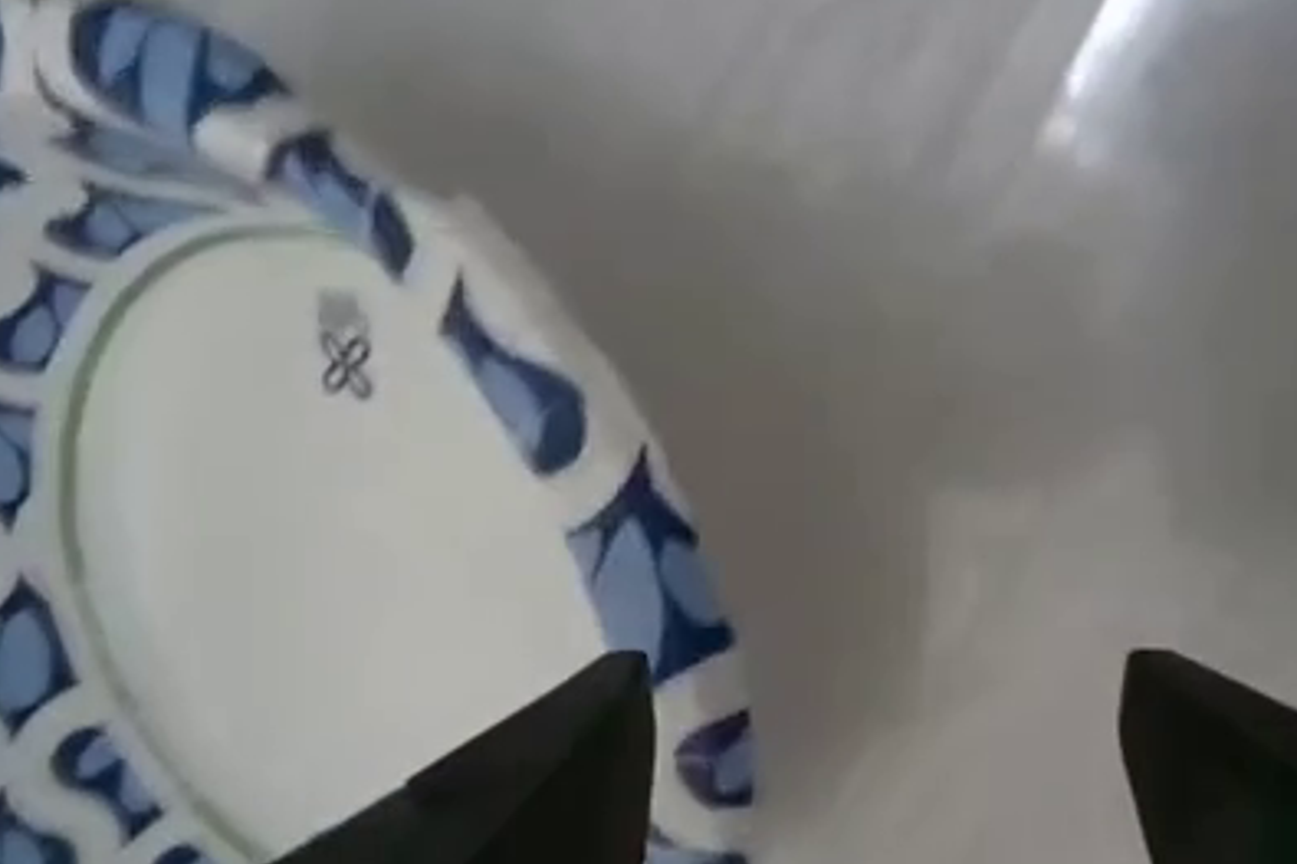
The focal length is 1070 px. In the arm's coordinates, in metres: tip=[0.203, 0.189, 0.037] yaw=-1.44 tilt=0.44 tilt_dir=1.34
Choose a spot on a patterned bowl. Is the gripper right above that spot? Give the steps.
Patterned bowl: at (192, 409)
Spot straight below the gripper: (986, 599)
Error right in the image ≈ -0.139 m
Error up in the image ≈ 0.023 m
Image right, in the arm's axes = (cos(yaw), sin(yaw)) = (cos(-1.44), sin(-1.44)) = (0.130, -0.991)
Image up, in the arm's axes = (-sin(yaw), cos(yaw)) = (0.991, 0.130)
Move = error right · image right + error up · image up = -0.139 · (0.130, -0.991) + 0.023 · (0.991, 0.130) = (0.005, 0.141) m
New position = tip + move = (0.203, 0.189) + (0.005, 0.141) = (0.208, 0.330) m
Length of the move = √(0.005² + 0.141²) = 0.141 m
Lined up (within 0.02 m)? 0.141 ≥ 0.02, so no
